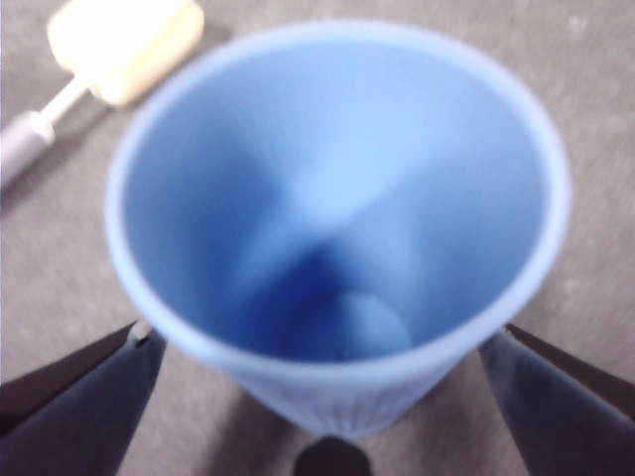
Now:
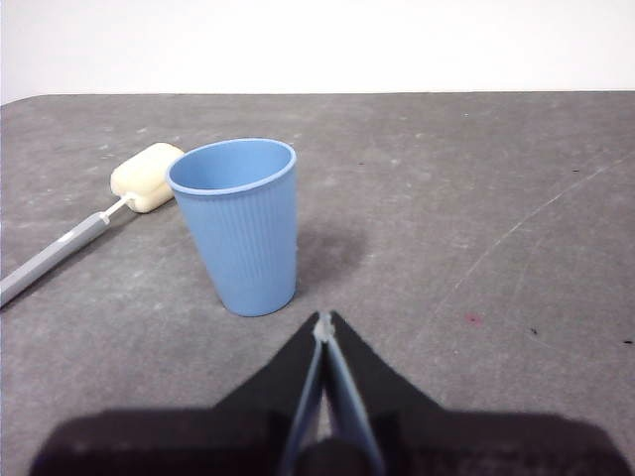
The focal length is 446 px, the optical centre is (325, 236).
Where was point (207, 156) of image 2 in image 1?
[252, 80]
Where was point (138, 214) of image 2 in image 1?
[109, 111]
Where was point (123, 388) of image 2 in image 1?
out of view
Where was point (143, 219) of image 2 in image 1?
[118, 124]
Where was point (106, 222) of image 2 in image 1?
[46, 136]
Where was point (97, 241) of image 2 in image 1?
[36, 170]
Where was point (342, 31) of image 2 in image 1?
out of view
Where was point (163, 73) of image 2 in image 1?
out of view
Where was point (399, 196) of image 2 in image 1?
[602, 120]
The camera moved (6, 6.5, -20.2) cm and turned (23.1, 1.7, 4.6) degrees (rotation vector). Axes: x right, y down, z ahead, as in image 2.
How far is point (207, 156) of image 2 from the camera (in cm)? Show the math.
In image 1: (252, 80)
Lens distortion: small
Without the rotation = (252, 80) rotated by (-23.1, -1.7, -4.6) degrees = (238, 272)
Shift in y = 272 − 156 = 116 px
Pixels from centre = 272 − 236 = 36 px
Depth = (focal length × move down − pixels from centre × move ahead) / shift = (446 × 6.5 − 36 × (-20.2)) / 116 = (2899 − (-727.2)) / 116 = 3626.2 / 116 = 31.3 cm
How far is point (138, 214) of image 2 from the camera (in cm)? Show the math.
In image 1: (109, 111)
Lens distortion: small
Without the rotation = (109, 111) rotated by (-23.1, -1.7, -4.6) degrees = (95, 312)
Shift in y = 312 − 214 = 98 px
Pixels from centre = 312 − 236 = 76 px
Depth = (focal length × move down − pixels from centre × move ahead) / shift = (446 × 6.5 − 76 × (-20.2)) / 98 = (2899 − (-1535.2)) / 98 = 4434.2 / 98 = 45.2 cm
